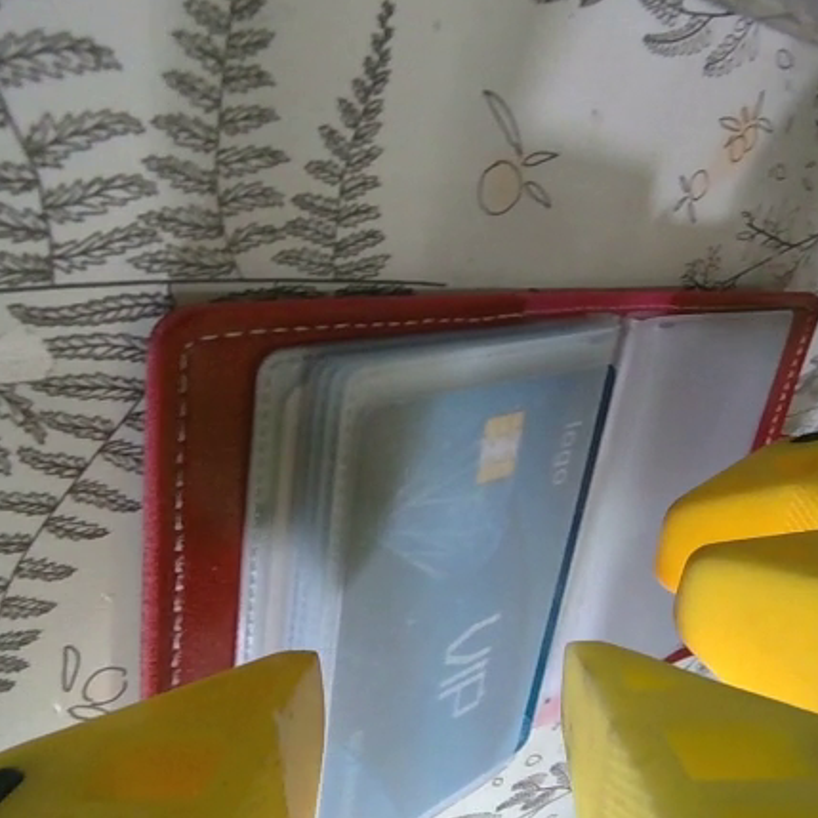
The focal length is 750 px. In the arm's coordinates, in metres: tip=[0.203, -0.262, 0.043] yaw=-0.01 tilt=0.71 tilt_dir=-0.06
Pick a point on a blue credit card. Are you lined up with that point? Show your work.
Blue credit card: pixel (443, 584)
Where the gripper would land if it went straight down: (360, 609)
Offset right in the image ≈ 0.015 m
Offset up in the image ≈ -0.005 m (measured parallel to the ground, though from here the point appears above the landing spot)
Image right, in the arm's axes = (cos(yaw), sin(yaw)) = (cos(-0.01), sin(-0.01)) = (1.000, -0.010)
Image up, in the arm's axes = (-sin(yaw), cos(yaw)) = (0.010, 1.000)
Move = offset right × image right + offset up × image up = 0.015 × (1.000, -0.010) + (-0.005) × (0.010, 1.000) = (0.015, -0.005) m
Goal = tip + move = (0.203, -0.262) + (0.015, -0.005) = (0.218, -0.267) m
Distance to move = √(0.015² + (-0.005)²) = 0.016 m
Lined up (within 0.02 m)? 0.016 < 0.02, so yes
